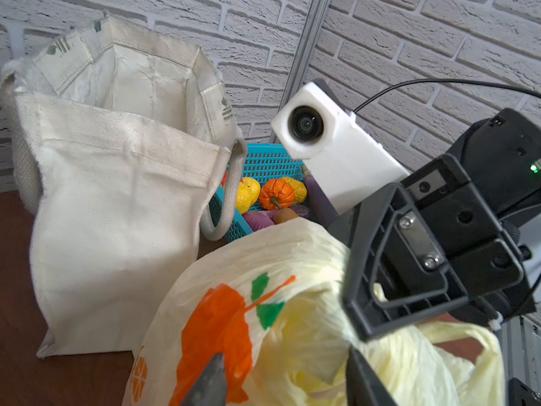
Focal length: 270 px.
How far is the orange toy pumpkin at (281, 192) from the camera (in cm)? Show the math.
Physical span ≈ 7.6 cm
Opposite edges: (259, 197), (294, 190)
Span in pixels = √((294 - 259)² + (197 - 190)²) = 36 px
Distance from the camera = focal length · physical span / span in pixels = 270 · 7.6 / 36 = 57.0 cm
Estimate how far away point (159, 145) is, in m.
0.196
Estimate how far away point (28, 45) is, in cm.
36.4
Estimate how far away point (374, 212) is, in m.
0.151
